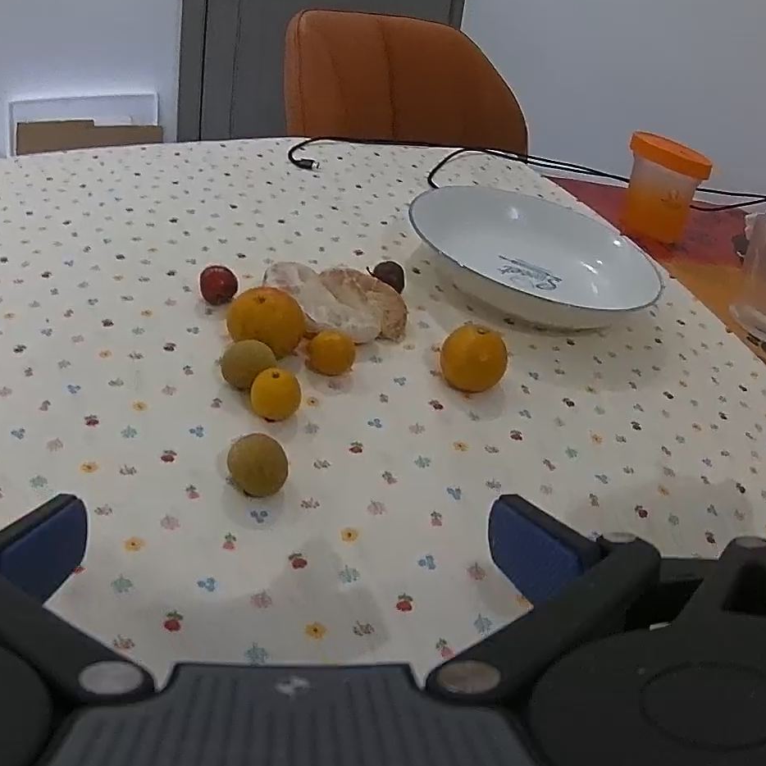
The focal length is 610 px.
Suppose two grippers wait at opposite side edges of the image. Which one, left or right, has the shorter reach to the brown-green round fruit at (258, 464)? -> left
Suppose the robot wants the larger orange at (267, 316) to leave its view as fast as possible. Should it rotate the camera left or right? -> right
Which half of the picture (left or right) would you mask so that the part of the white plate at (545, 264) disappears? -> right
